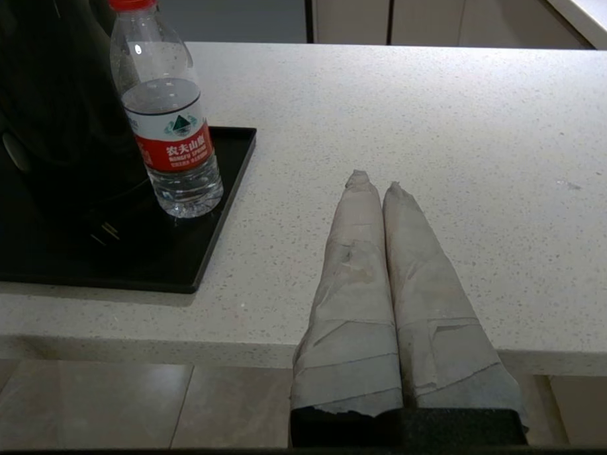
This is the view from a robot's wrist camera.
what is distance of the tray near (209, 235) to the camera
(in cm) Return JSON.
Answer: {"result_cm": 41.1}
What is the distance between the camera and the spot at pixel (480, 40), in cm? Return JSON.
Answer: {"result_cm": 158.8}
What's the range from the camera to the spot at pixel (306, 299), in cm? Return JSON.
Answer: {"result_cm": 36.2}
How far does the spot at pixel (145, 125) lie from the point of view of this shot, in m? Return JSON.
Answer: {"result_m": 0.366}
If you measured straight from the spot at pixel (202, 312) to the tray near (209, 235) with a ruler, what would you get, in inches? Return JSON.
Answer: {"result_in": 3.1}
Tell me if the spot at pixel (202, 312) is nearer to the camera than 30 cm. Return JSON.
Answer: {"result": false}
